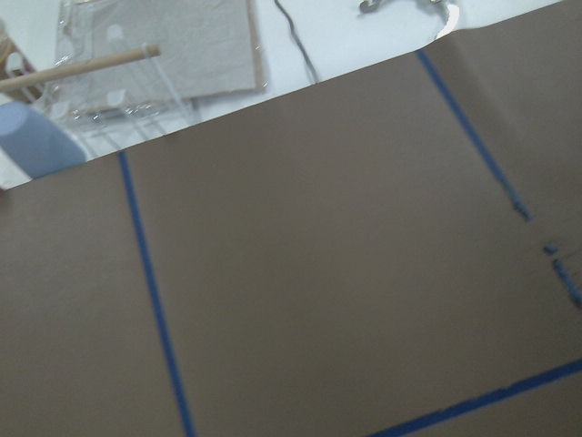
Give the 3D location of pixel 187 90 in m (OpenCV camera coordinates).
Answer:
(-0.146, -0.184, 0.598)

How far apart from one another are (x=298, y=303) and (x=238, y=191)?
136 millimetres

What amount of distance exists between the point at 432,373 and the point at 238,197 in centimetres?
25.2

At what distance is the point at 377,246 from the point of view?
1.352 ft

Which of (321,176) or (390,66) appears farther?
(390,66)

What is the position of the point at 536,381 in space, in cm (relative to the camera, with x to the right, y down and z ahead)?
(20.6, 13.5, 35.3)

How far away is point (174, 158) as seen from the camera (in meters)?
0.478

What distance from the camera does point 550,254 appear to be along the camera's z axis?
1.276ft

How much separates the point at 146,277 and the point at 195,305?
2.45 inches

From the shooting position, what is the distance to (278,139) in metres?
0.466

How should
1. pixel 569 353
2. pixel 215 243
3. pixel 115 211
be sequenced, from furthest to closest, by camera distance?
1. pixel 115 211
2. pixel 215 243
3. pixel 569 353

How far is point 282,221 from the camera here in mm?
434

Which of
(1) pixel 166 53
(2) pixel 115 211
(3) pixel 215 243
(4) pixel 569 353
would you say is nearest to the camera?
(4) pixel 569 353

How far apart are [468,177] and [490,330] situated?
15.0cm

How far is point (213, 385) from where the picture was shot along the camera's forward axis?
0.389 metres

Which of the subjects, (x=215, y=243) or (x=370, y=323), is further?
(x=215, y=243)

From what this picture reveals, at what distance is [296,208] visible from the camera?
0.436 meters

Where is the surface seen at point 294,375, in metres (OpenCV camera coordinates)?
(0.002, 0.140, 0.383)

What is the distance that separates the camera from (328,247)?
41.8 cm

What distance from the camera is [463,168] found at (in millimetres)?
429

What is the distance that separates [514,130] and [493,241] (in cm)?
12.6

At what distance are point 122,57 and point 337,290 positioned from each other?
0.367 meters

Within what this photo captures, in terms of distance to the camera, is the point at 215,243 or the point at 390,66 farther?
the point at 390,66
